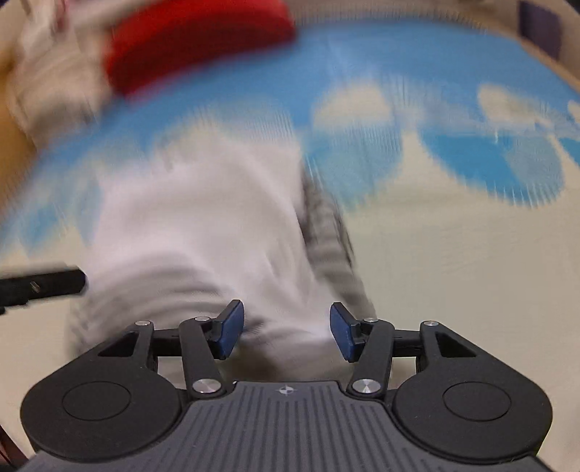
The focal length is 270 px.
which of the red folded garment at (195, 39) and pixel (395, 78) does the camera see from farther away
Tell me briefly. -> The red folded garment at (195, 39) is further.
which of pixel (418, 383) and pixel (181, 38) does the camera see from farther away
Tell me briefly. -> Pixel (181, 38) is further.
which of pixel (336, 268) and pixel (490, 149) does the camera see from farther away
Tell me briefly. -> Pixel (490, 149) is further.
